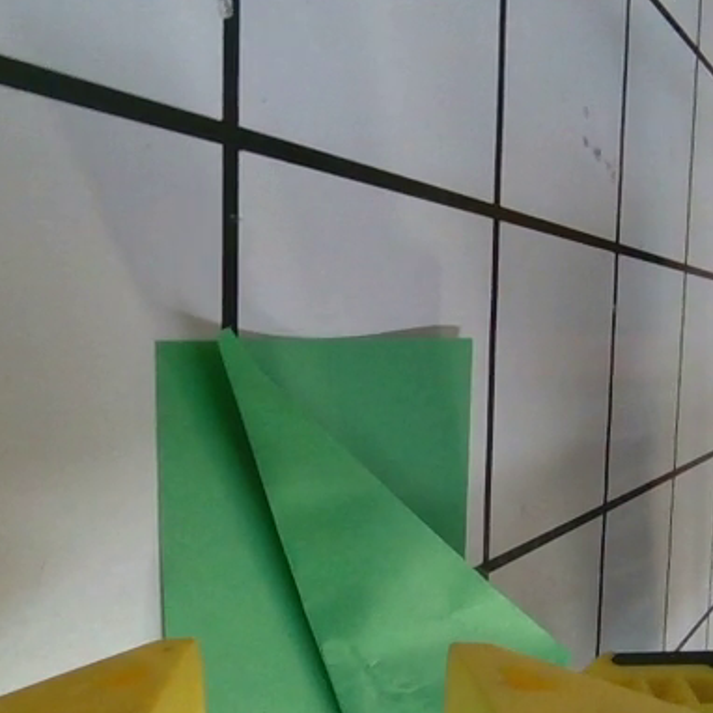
Prompt: Do I correct left or right to get aligned with the green paper at [385, 590]?
A) right
B) left
Response: A

Prompt: Project the fingertip-to-green paper at [385, 590] vector onto the approach axis: how long is it?
A) 5.9 centimeters
B) 10.1 centimeters
Response: A

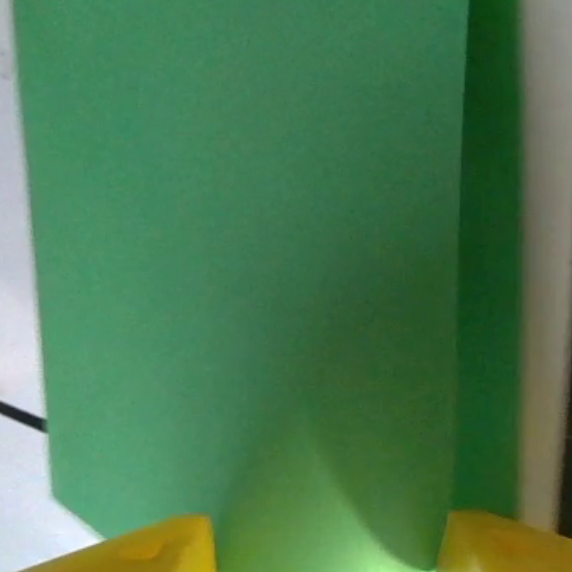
Prompt: Do I correct left or right to get aligned with the green sheet at [245, 62]?
A) right
B) left
Response: B

Prompt: Project the fingertip-to-green sheet at [245, 62] vector onto the approach axis: how long is it?
A) 15.6 centimeters
B) 30.9 centimeters
C) 3.9 centimeters
D) 7.8 centimeters
Response: C

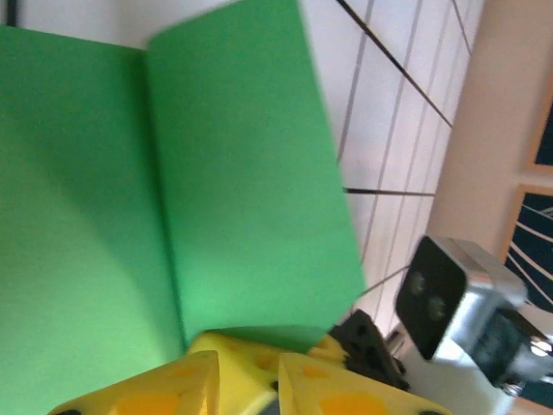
Prompt: Project the fingertip-to-green sheet at [264, 239] vector onto the approach axis: how long is it?
A) 25.9 centimeters
B) 14.0 centimeters
C) 4.1 centimeters
D) 7.6 centimeters
Response: C

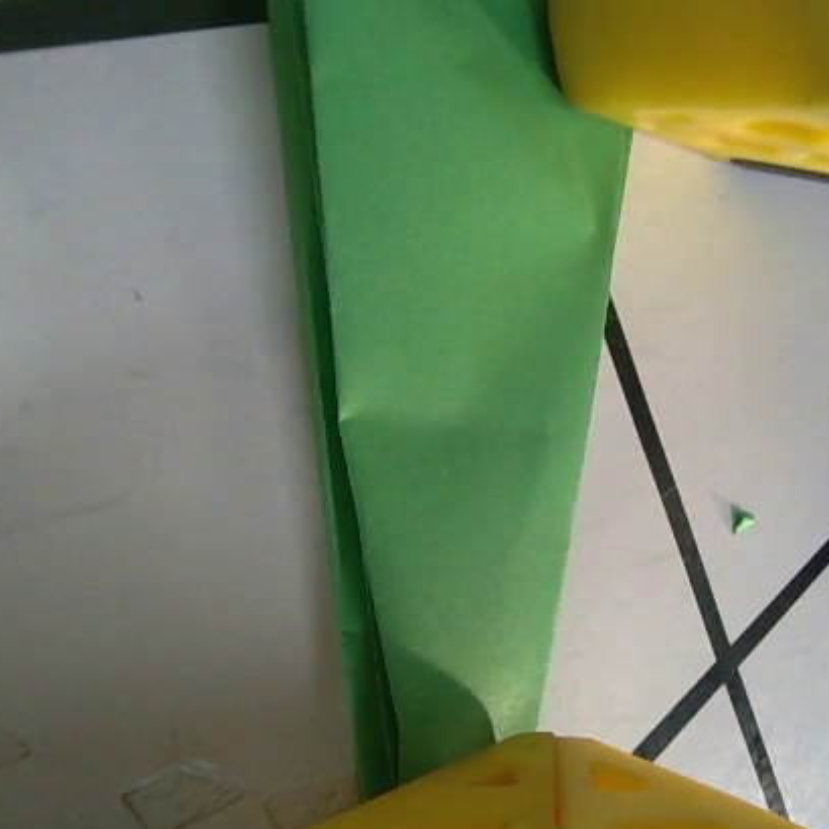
Prompt: Project the fingertip-to-bright-green paper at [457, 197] vector onto the approach axis: how long is it?
A) 4.5 centimeters
B) 2.5 centimeters
C) 8.1 centimeters
D) 14.7 centimeters
Response: B

